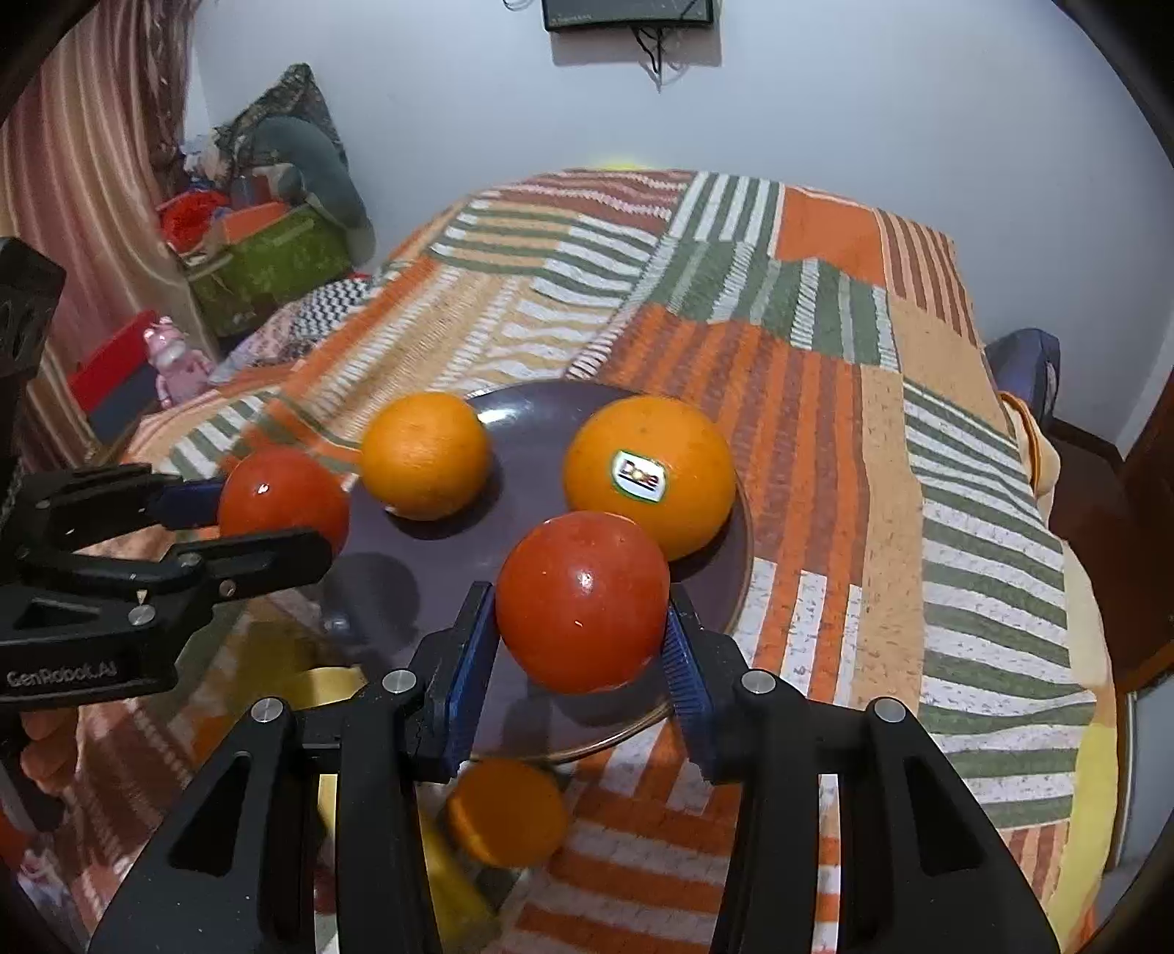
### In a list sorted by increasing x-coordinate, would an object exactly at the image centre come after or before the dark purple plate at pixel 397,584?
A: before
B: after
B

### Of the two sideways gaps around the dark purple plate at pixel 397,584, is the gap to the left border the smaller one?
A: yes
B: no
A

